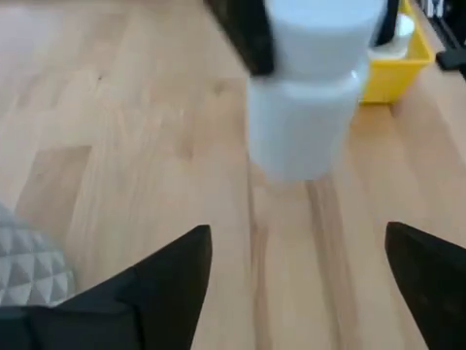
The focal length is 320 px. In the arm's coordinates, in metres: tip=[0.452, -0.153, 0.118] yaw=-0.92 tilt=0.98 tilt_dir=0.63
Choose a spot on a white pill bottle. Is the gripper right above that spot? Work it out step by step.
White pill bottle: at (305, 98)
Spot straight below the gripper: (279, 314)
Offset right in the image ≈ -0.001 m
Offset up in the image ≈ 0.021 m
Image right, in the arm's axes = (cos(yaw), sin(yaw)) = (cos(-0.92), sin(-0.92)) = (0.606, -0.796)
Image up, in the arm's axes = (-sin(yaw), cos(yaw)) = (0.796, 0.606)
Move = offset right × image right + offset up × image up = -0.001 × (0.606, -0.796) + 0.021 × (0.796, 0.606) = (0.016, 0.014) m
Target = tip + move = (0.452, -0.153) + (0.016, 0.014) = (0.468, -0.139) m
Length of the move = √(0.016² + 0.014²) = 0.021 m
Lined up (within 0.02 m)? 0.021 ≥ 0.02, so no
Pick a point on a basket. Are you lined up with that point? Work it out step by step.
Basket: at (393, 72)
Spot straight below the gripper: (279, 314)
Offset right in the image ≈ 0.101 m
Offset up in the image ≈ 0.185 m
Image right, in the arm's axes = (cos(yaw), sin(yaw)) = (cos(-0.92), sin(-0.92)) = (0.606, -0.796)
Image up, in the arm's axes = (-sin(yaw), cos(yaw)) = (0.796, 0.606)
Move = offset right × image right + offset up × image up = 0.101 × (0.606, -0.796) + 0.185 × (0.796, 0.606) = (0.208, 0.032) m
Target = tip + move = (0.452, -0.153) + (0.208, 0.032) = (0.660, -0.121) m
Length of the move = √(0.208² + 0.032²) = 0.210 m
Lined up (within 0.02 m)? 0.210 ≥ 0.02, so no
